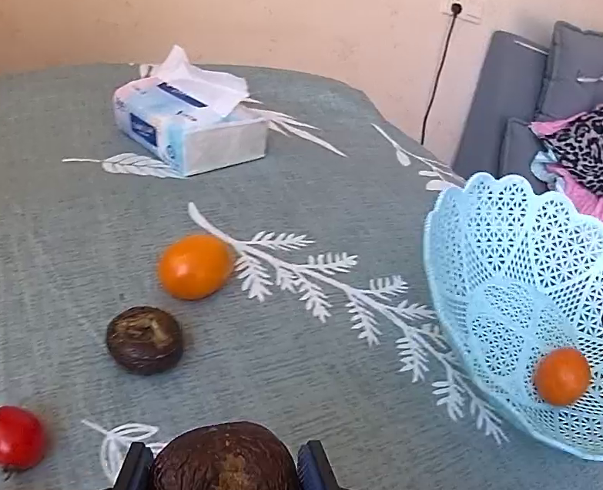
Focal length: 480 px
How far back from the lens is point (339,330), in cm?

Somewhere near 28.3 centimetres.

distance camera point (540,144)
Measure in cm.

Somewhere near 141.2 centimetres.

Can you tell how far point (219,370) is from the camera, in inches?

Roughly 9.4 inches.

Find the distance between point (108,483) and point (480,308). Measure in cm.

Around 27.3 centimetres, point to point.

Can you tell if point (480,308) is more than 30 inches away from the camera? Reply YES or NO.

NO

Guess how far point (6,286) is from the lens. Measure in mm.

Close to 249 millimetres.

